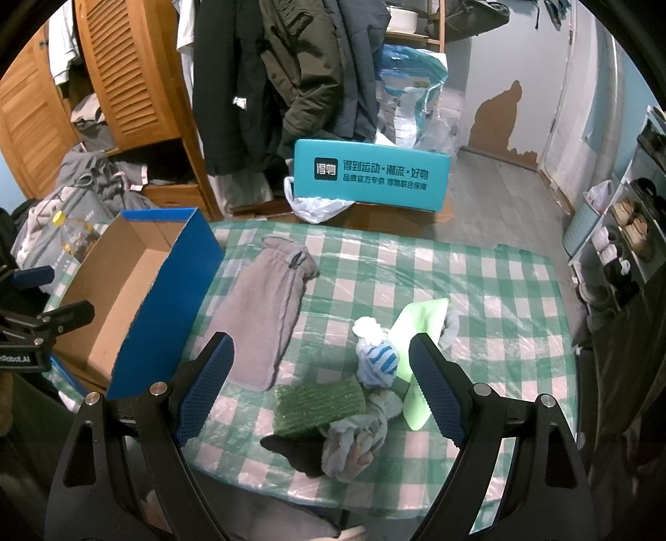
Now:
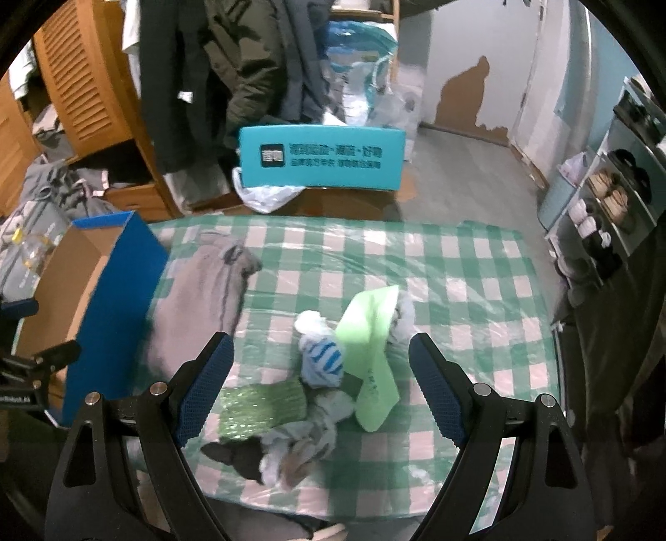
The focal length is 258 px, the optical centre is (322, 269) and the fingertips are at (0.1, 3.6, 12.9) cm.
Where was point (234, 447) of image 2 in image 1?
[294, 439]
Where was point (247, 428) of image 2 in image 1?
[304, 422]
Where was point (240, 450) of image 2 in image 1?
[301, 442]
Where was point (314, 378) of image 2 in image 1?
[370, 378]
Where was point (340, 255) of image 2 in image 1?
[393, 269]
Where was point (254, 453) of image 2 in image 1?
[315, 445]
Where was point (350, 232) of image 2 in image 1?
[402, 247]
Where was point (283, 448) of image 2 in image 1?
[351, 437]
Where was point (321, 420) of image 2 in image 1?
[377, 416]
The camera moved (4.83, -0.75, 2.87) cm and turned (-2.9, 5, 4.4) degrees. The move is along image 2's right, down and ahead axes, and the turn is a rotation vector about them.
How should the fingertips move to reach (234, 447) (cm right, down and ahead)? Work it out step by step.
Same point in image 1: (294, 439)
Lens distortion: too large to triangulate
Depth by eye ≈ 18.9 cm
Right of the camera ≈ -8.3 cm
Down from the camera ≈ 16.7 cm
From the fingertips = (right, down, depth) − fingertips = (-8.3, 16.7, 18.9) − (0.1, 3.6, 12.9) = (-8.4, 13.1, 6.0) cm
Would closing now pinch that exact spot? no
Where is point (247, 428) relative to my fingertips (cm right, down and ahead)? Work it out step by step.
Same point in image 1: (304, 422)
Lens distortion: too large to triangulate
Depth by eye ≈ 21.2 cm
Right of the camera ≈ -7.5 cm
Down from the camera ≈ 15.7 cm
From the fingertips = (right, down, depth) − fingertips = (-7.5, 15.7, 21.2) − (0.1, 3.6, 12.9) = (-7.6, 12.1, 8.3) cm
Would closing now pinch that exact spot? no
